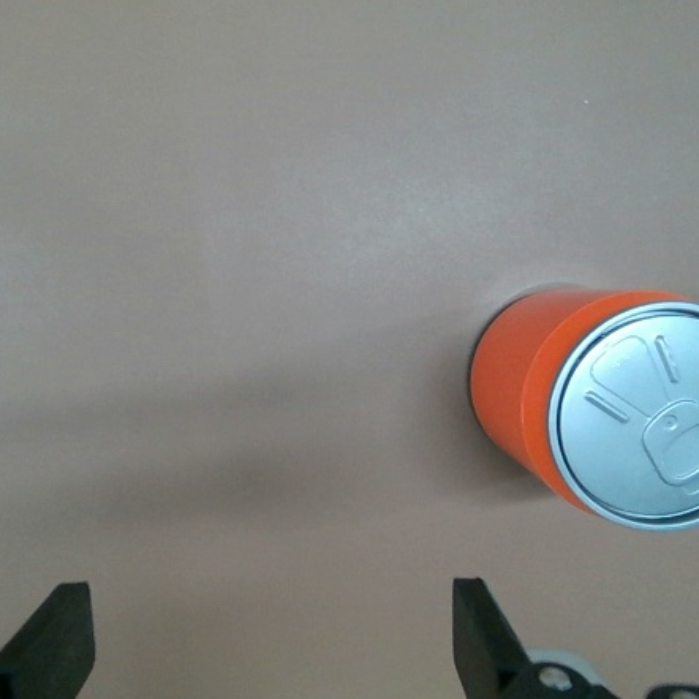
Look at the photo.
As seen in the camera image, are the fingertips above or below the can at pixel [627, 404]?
below
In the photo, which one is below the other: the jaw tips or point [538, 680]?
point [538, 680]
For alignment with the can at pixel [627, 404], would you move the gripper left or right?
right
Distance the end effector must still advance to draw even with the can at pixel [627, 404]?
26.5 cm
